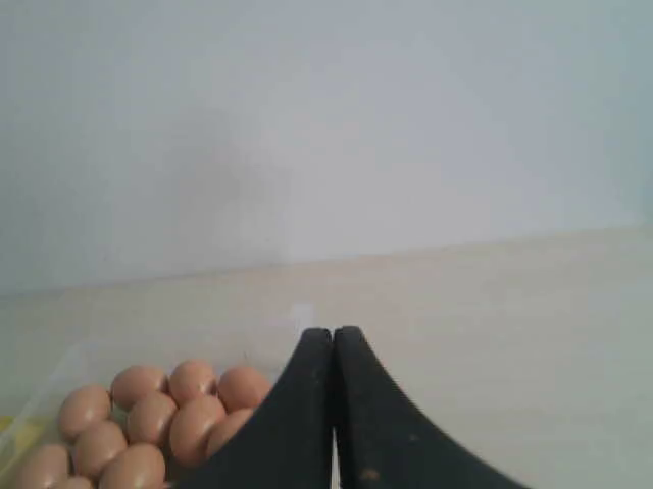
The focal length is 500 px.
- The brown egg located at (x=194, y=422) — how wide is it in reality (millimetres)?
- 32mm
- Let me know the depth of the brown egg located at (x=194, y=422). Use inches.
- 15.6in
